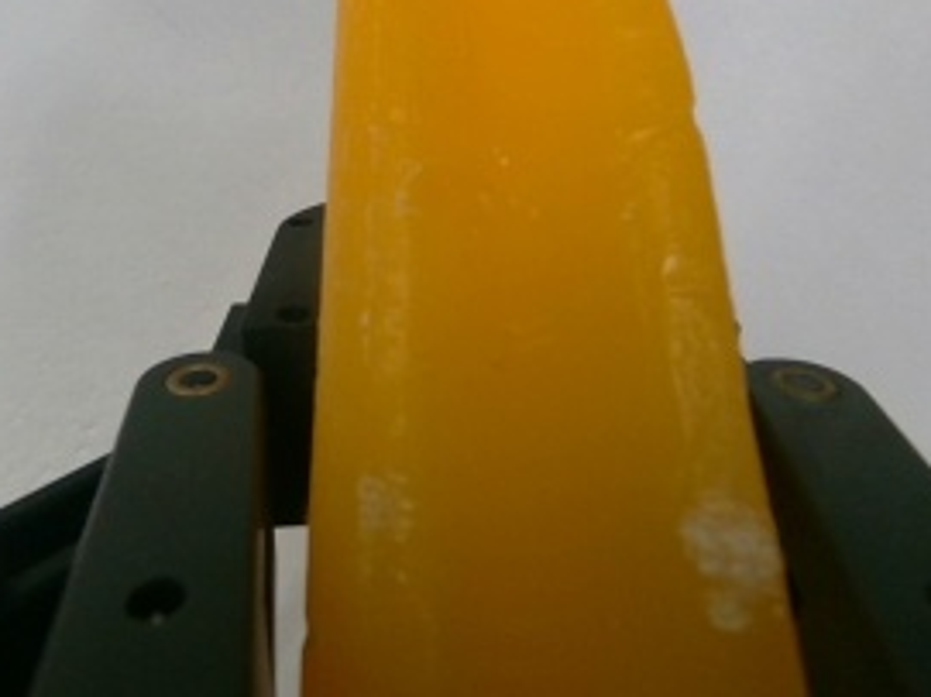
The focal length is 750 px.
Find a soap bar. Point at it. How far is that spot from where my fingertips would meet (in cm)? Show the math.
Where the fingertips would meet: pixel (442, 253), depth ≈ 10.8 cm
Soap bar: pixel (544, 540), depth ≈ 6.4 cm
Ahead = object depth - fingertip depth = 6.4 - 10.8 = -4.4 cm
Right of the fingertips ≈ 0.7 cm
Down from the fingertips ≈ 2.7 cm
Straight-line distance = √(ahead² + right² + down²) = √((-4.4)² + 0.7² + 2.7²) = 5.2 cm
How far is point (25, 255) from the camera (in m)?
0.160
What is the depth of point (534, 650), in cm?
6.0
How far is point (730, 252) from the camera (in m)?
0.164
